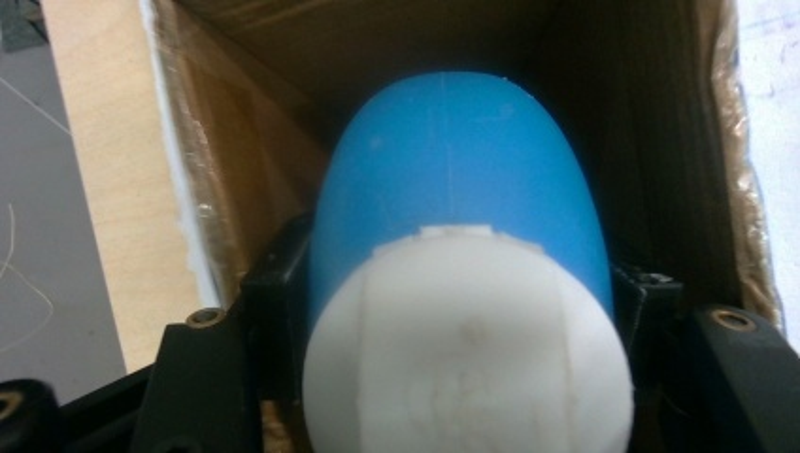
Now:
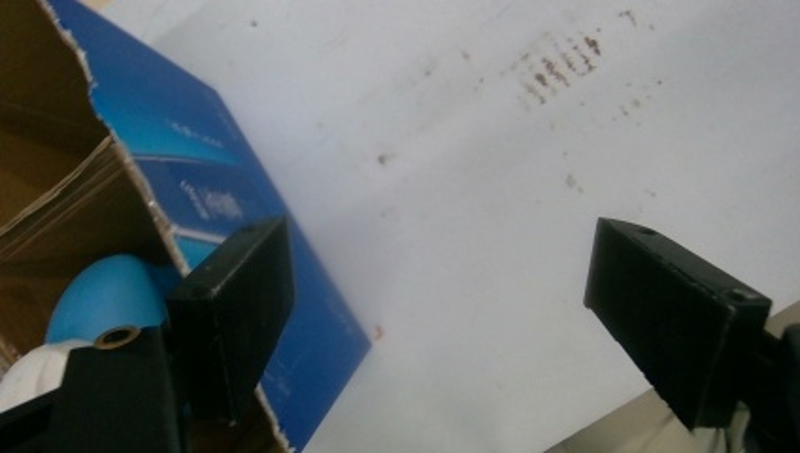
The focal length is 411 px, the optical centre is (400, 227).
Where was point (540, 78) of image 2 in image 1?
out of view
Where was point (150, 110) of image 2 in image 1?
out of view
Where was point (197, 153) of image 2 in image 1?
out of view
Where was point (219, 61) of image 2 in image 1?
out of view
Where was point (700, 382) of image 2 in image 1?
on the gripper
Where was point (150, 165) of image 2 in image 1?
out of view
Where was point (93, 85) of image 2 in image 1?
out of view
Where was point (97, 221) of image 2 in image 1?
[396, 29]
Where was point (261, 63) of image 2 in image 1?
out of view
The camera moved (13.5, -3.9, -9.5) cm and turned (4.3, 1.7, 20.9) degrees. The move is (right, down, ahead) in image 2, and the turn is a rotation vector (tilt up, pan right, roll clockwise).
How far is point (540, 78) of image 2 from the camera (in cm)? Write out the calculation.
Same point in image 1: out of view, so can't triangulate
Depth: about 31.0 cm
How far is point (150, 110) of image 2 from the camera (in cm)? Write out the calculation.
Same point in image 1: out of view, so can't triangulate
Depth: about 20.8 cm
